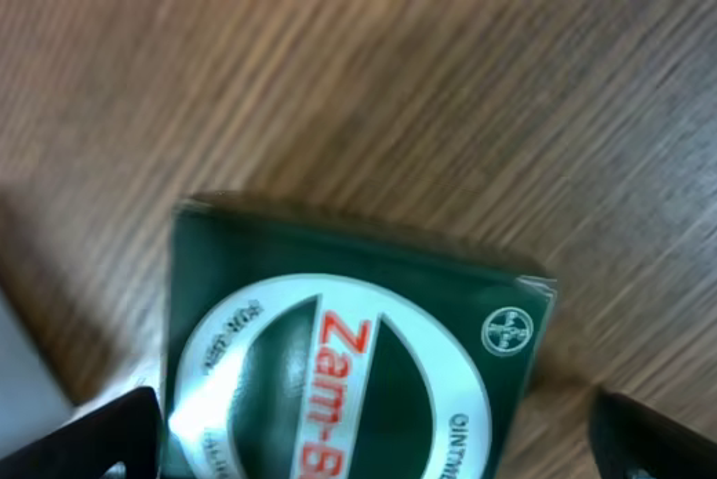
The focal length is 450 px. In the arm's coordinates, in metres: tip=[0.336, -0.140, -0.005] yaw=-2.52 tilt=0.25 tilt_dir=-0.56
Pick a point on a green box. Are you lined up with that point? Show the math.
Green box: pixel (349, 366)
Where the gripper would land: (386, 411)
Error right in the picture ~ -0.005 m
Error up in the picture ~ 0.019 m
Picture right, in the arm's axes = (cos(yaw), sin(yaw)) = (cos(-2.52), sin(-2.52)) = (-0.813, -0.582)
Picture up, in the arm's axes = (-sin(yaw), cos(yaw)) = (0.582, -0.813)
Move = error right * picture right + error up * picture up = -0.005 * (-0.813, -0.582) + 0.019 * (0.582, -0.813) = (0.015, -0.013) m
New position = tip + move = (0.336, -0.140) + (0.015, -0.013) = (0.351, -0.153) m
Length of the move = sqrt(0.015**2 + (-0.013)**2) = 0.01985 m
Lined up (within 0.02 m)? 0.01985 < 0.02, so yes
